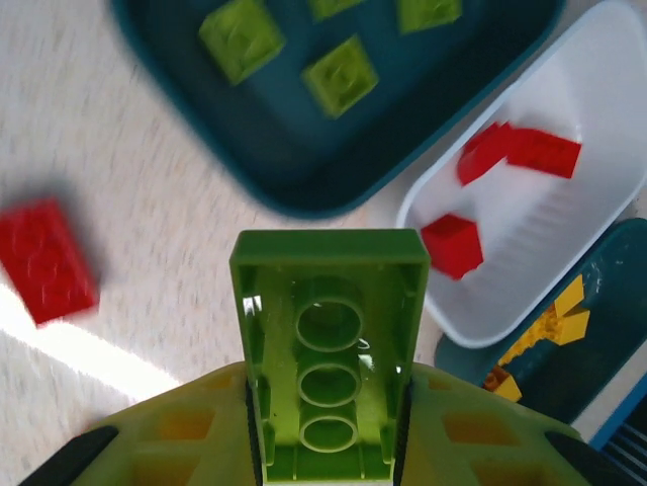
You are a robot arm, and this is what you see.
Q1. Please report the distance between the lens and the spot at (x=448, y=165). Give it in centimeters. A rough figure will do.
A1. About 32 cm.

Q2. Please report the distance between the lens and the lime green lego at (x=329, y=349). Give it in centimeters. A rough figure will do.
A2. About 7 cm.

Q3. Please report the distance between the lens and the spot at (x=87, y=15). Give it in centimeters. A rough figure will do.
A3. About 20 cm.

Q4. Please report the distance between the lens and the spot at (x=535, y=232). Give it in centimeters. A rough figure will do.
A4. About 35 cm.

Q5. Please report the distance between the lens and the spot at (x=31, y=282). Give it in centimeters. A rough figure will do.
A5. About 20 cm.

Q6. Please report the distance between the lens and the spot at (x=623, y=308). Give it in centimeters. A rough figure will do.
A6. About 42 cm.

